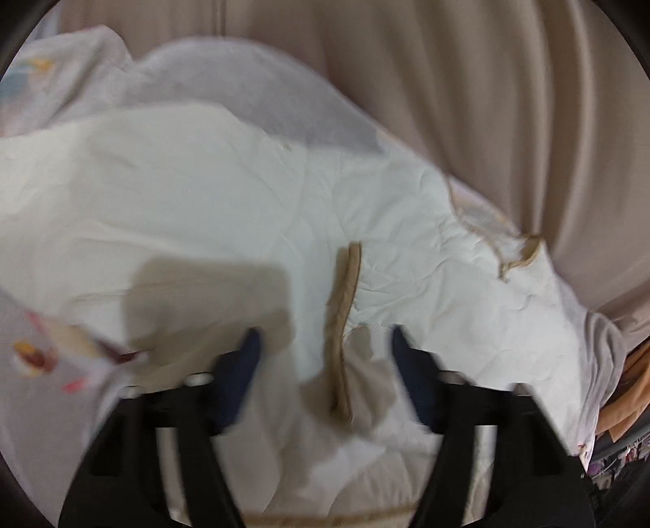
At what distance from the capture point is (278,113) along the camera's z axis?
0.217 m

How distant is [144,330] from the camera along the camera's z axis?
0.396ft

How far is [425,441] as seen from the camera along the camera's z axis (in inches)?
5.47

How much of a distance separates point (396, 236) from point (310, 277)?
0.090 meters

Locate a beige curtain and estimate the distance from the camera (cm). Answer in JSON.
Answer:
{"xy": [488, 101], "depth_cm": 20.2}

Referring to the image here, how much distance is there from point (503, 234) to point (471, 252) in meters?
0.102

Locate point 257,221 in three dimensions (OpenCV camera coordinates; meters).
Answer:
(-0.049, -0.031, 0.178)

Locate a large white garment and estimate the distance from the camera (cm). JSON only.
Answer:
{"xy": [228, 194], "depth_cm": 17.7}

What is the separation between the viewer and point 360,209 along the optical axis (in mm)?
218

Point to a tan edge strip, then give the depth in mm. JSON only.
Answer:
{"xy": [340, 324], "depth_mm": 164}

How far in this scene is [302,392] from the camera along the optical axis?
141 millimetres

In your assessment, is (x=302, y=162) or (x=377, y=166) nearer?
(x=302, y=162)

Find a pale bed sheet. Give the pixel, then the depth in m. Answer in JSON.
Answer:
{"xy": [244, 76], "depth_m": 0.200}

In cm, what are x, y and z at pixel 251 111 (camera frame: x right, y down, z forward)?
(-7.2, -14.8, 20.4)

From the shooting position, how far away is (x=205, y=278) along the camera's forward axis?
0.493 feet

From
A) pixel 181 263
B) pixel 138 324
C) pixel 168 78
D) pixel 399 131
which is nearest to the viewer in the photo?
pixel 138 324

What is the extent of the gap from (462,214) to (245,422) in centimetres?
29.3

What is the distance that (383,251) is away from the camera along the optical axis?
0.203 m

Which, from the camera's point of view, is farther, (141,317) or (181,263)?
(181,263)

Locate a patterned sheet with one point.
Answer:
(37, 358)

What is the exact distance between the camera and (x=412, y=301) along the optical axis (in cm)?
19.3

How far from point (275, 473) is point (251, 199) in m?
0.191
